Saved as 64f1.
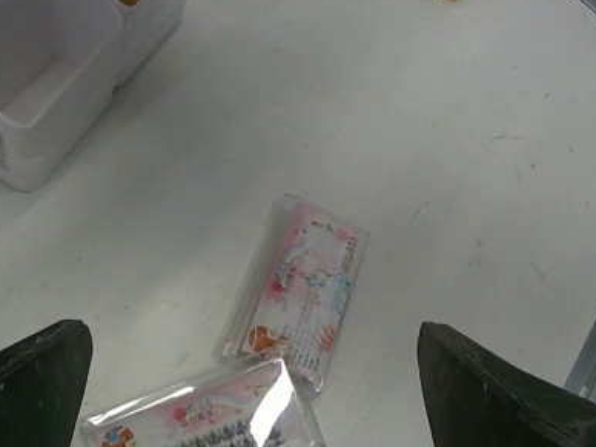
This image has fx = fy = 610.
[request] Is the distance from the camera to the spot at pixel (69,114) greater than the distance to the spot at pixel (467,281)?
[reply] No
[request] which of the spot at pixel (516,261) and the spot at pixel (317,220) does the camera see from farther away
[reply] I think the spot at pixel (516,261).
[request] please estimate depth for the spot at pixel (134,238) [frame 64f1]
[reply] The depth is 35.8 cm.
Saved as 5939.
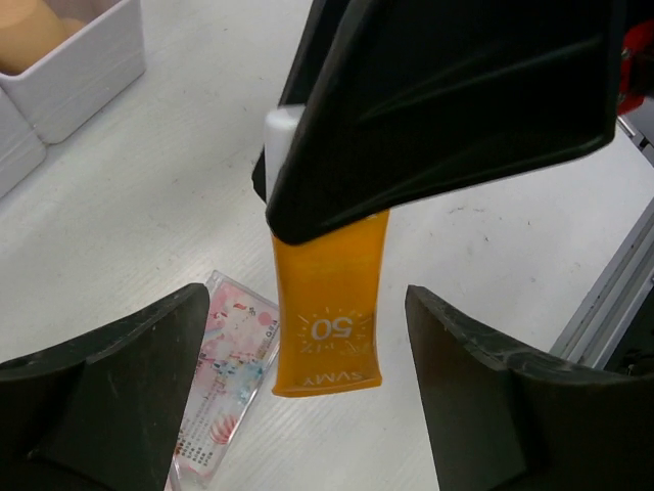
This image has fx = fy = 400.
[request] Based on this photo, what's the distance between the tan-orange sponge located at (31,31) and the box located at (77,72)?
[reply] It's about 3.0 cm.
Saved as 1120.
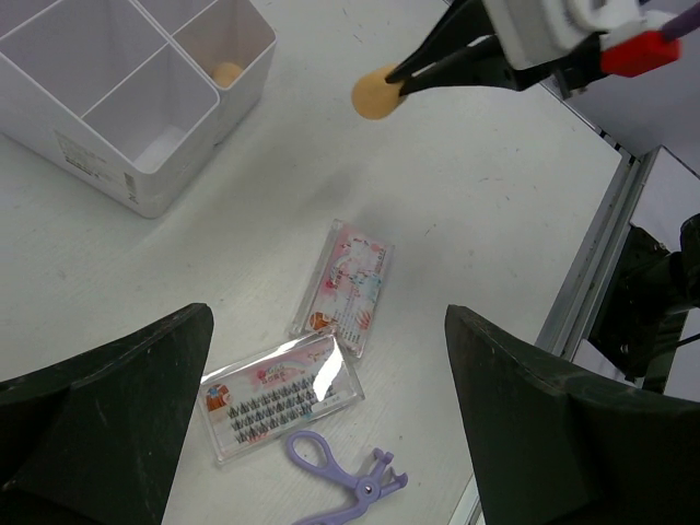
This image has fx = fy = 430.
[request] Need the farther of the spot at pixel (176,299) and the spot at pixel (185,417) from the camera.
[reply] The spot at pixel (176,299) is farther.
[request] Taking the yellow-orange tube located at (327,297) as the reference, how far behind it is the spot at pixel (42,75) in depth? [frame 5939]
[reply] Roughly 8.8 cm farther from the camera.
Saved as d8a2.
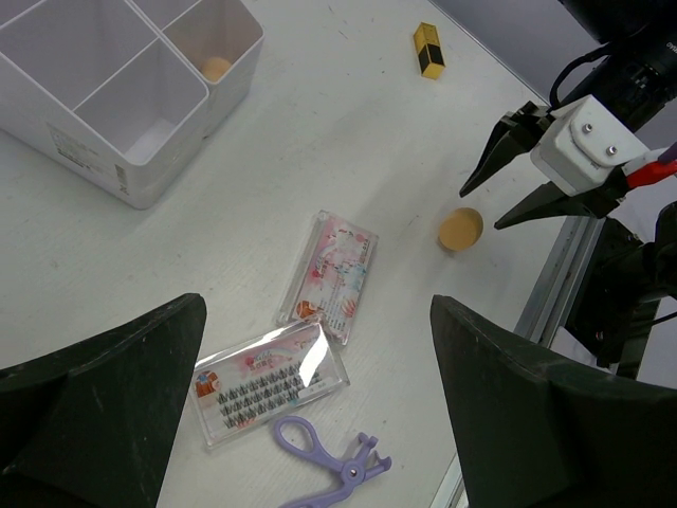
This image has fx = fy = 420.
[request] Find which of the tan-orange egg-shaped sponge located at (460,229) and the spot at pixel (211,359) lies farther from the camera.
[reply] The tan-orange egg-shaped sponge located at (460,229) is more distant.
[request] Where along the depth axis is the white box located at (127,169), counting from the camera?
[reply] Roughly 29.3 cm.
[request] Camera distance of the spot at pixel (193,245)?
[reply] Estimated at 35.3 cm.
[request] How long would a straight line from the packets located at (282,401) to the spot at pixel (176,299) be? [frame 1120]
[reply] About 11.5 cm, straight-line.
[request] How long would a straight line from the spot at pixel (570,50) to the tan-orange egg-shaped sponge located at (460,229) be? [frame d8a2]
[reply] That's roughly 40.4 cm.
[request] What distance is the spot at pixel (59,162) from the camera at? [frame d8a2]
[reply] 33.4 cm, roughly.
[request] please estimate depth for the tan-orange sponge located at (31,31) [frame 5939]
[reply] Approximately 19.6 cm.
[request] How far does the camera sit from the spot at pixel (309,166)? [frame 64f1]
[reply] 42.5 cm, roughly.
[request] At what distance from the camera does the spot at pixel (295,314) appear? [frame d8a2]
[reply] About 34.8 cm from the camera.
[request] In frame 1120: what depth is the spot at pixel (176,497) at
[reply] Somewhere near 28.5 cm.
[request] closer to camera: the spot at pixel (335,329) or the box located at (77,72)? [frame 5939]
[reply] It's the spot at pixel (335,329).
